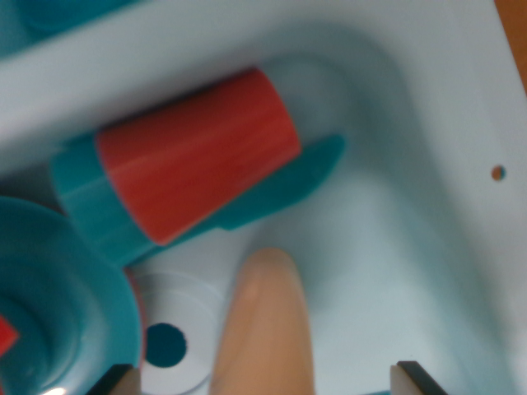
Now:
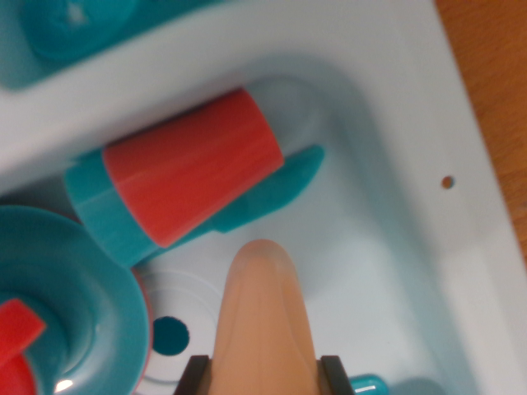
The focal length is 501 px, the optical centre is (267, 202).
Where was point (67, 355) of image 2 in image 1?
[47, 367]
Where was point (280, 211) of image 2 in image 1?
[293, 208]
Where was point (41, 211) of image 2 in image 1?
[21, 201]
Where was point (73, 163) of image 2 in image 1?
[61, 148]
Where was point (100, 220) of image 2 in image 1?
[87, 212]
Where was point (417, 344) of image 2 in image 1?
[442, 360]
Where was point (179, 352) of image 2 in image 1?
[176, 364]
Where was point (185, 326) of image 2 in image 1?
[183, 334]
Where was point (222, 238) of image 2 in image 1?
[228, 236]
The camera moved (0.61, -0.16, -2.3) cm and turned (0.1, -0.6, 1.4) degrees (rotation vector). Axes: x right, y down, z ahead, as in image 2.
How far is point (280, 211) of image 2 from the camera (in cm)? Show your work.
In image 1: (293, 208)
Lens distortion: small
Without the rotation = (293, 208) rotated by (-0.1, 0.6, -1.4) degrees = (298, 208)
Disparity in x = 298 - 280 = 18 px
Pixels from centre = 298 - 267 = 31 px
Depth = (focal length * move right - pixels from centre * move ahead) / disparity = (501 * 0.61 - 31 * (-2.3)) / 18 = (305.61 - (-71.3)) / 18 = 376.91 / 18 = 20.9 cm
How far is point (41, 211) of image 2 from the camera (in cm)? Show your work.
In image 1: (21, 201)
Lens distortion: small
Without the rotation = (21, 201) rotated by (-0.1, 0.6, -1.4) degrees = (28, 208)
Disparity in x = 28 - 41 = -13 px
Pixels from centre = 28 - 267 = -239 px
Depth = (focal length * move right - pixels from centre * move ahead) / disparity = (501 * 0.61 - (-239) * (-2.3)) / (-13) = (305.61 - 549.7) / (-13) = -244.09 / (-13) = 18.8 cm
